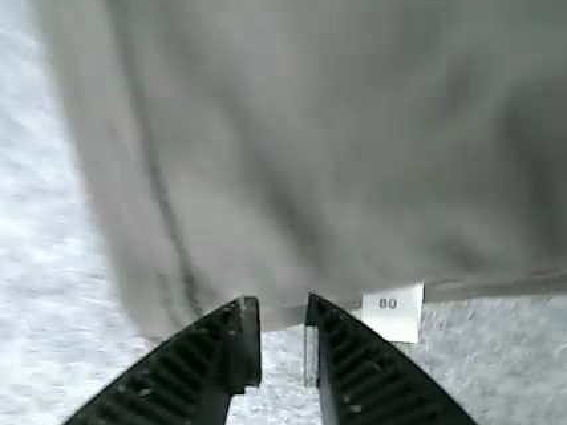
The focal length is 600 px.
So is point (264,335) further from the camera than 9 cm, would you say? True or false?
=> True
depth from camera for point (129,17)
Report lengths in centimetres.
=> 14.2 cm
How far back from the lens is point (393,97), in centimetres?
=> 15.2 cm
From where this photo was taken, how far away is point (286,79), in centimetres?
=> 14.9 cm
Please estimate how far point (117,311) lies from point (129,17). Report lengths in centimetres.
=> 8.5 cm
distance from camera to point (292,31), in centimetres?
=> 14.4 cm
